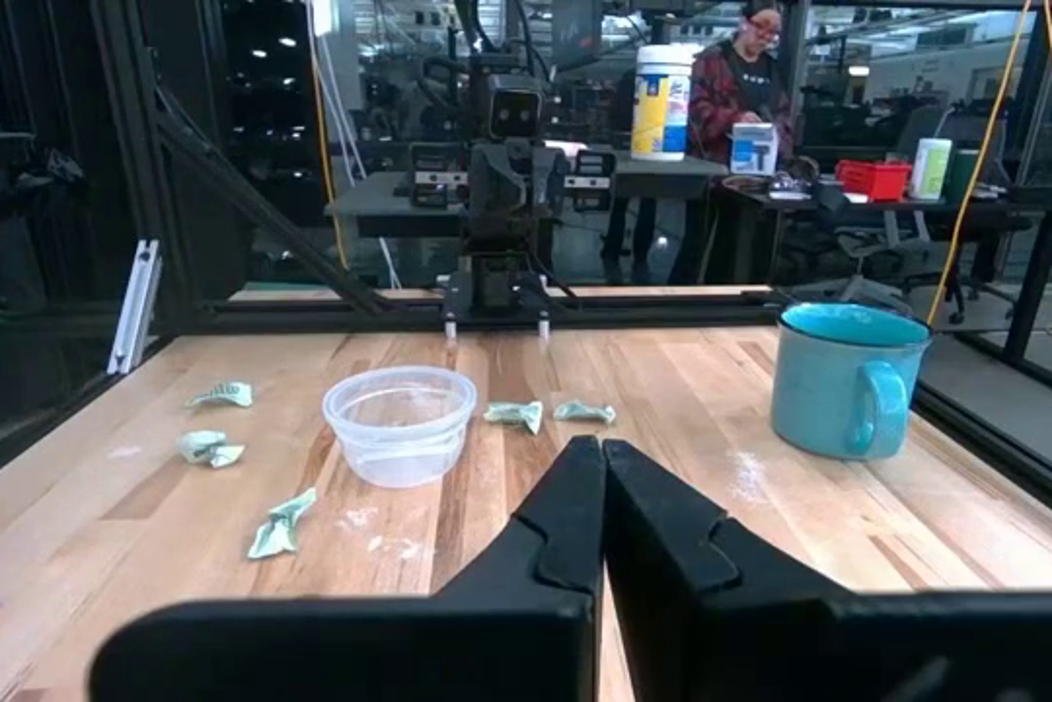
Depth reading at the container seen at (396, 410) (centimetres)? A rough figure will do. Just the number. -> 50
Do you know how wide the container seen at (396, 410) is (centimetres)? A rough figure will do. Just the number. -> 9
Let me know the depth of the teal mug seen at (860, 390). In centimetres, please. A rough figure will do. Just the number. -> 45
